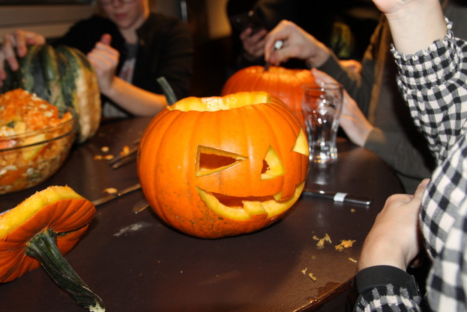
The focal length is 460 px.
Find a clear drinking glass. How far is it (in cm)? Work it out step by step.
Position in the image: (322, 119)
Endpoints: (322, 82), (322, 163)
Span in the image = 163 - 82 = 81 px
True span ≈ 16.9 cm
Depth = focal length × true span / span in the image = 460 × 16.9 / 81 = 96.0 cm
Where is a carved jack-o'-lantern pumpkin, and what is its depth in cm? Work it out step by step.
Position in the image: (222, 164)
Endpoints: (140, 179), (307, 148)
Span in the image = √((307 - 140)² + (179 - 148)²) = 170 px
True span ≈ 24.7 cm
Depth = focal length × true span / span in the image = 460 × 24.7 / 170 = 66.8 cm
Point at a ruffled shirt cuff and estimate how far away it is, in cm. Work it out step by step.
Position in the image: (429, 62)
Endpoints: (399, 80), (456, 47)
Span in the image = √((456 - 399)² + (80 - 47)²) = 66 px
True span ≈ 10.4 cm
Depth = focal length × true span / span in the image = 460 × 10.4 / 66 = 72.5 cm
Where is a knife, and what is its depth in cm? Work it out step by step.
Position in the image: (338, 197)
Endpoints: (302, 192), (372, 201)
Span in the image = √((372 - 302)² + (201 - 192)²) = 71 px
True span ≈ 11.7 cm
Depth = focal length × true span / span in the image = 460 × 11.7 / 71 = 75.8 cm
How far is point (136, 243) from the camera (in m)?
0.68
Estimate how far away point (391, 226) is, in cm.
61.5
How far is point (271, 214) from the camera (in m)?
0.67
